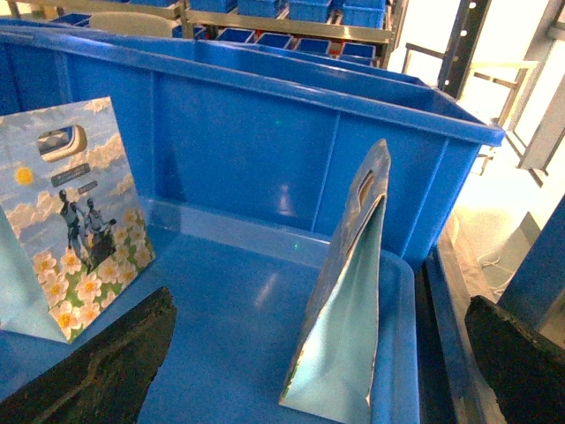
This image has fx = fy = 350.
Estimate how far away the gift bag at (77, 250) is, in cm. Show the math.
True size ≈ 17.0 cm
Opposite edges: (77, 103), (77, 336)
Size in the image = 336 - 103 = 233 px
Depth = focal length * true size / size in the image = 350 * 17.0 / 233 = 25.5 cm
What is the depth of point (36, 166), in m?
0.23
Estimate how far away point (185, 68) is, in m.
0.33
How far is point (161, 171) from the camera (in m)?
0.40
